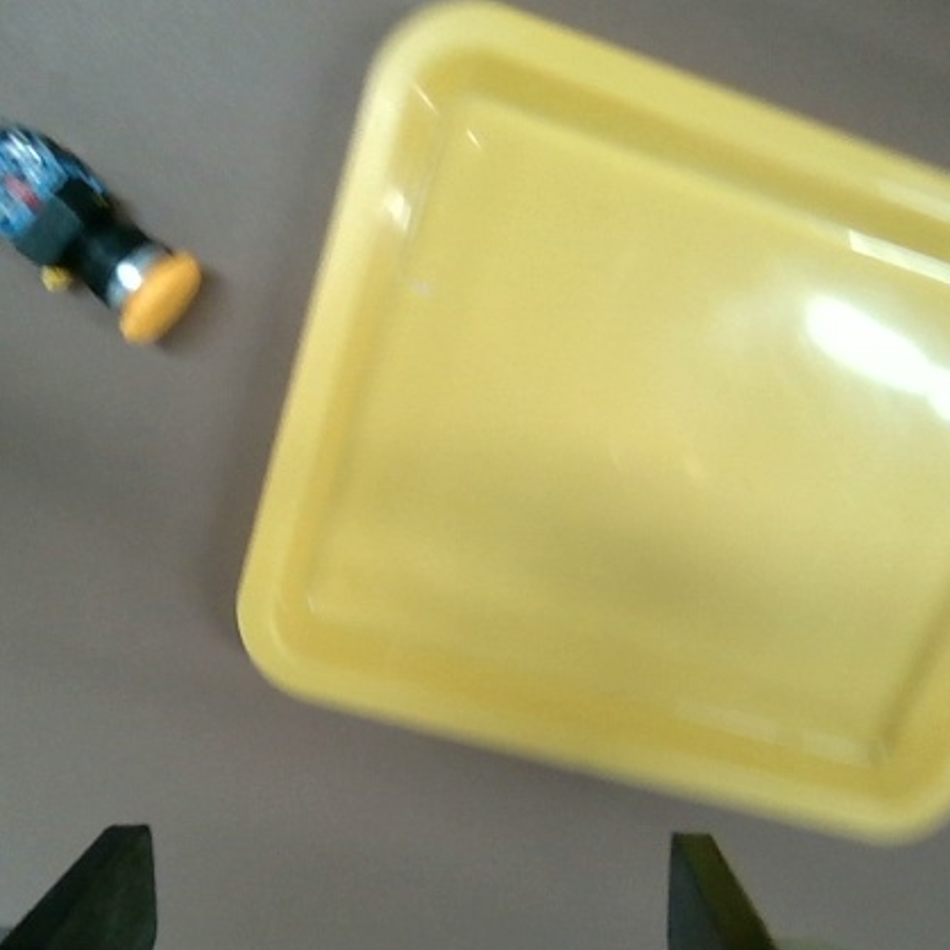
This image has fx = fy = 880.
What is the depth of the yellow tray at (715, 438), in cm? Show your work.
True size ≈ 27.1 cm
Edge pixels: (598, 770), (813, 125)
Apparent size = √((813 − 598)² + (770 − 125)²) = 680 px
Depth = focal length × true size / apparent size = 880 × 27.1 / 680 = 35.1 cm
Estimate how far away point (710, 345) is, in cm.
35.2
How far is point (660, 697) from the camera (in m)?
0.398
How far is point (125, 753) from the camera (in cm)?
38.7
